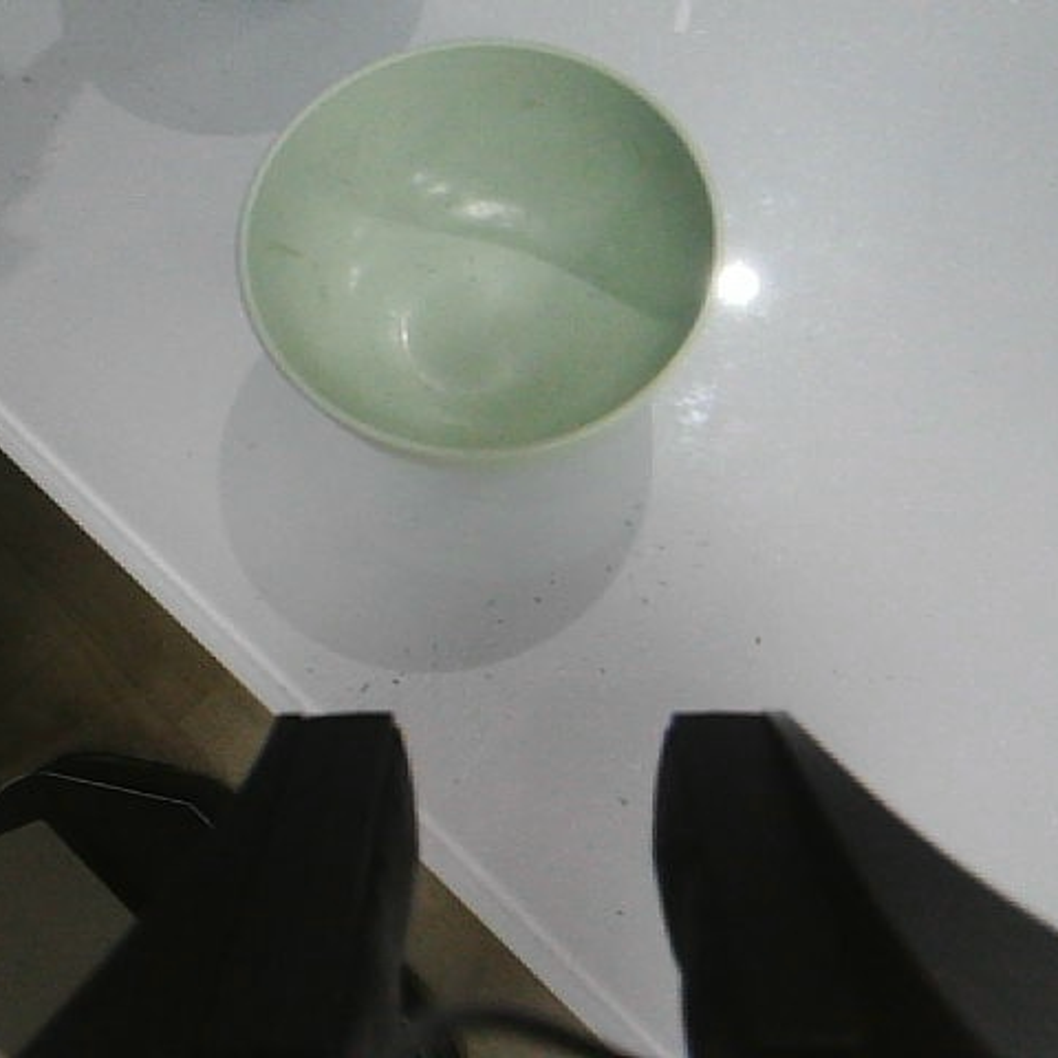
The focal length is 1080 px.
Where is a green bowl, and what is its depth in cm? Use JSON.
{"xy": [479, 232], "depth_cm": 36.5}
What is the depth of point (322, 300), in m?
0.325
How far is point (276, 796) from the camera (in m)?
0.097
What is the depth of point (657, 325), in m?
0.313
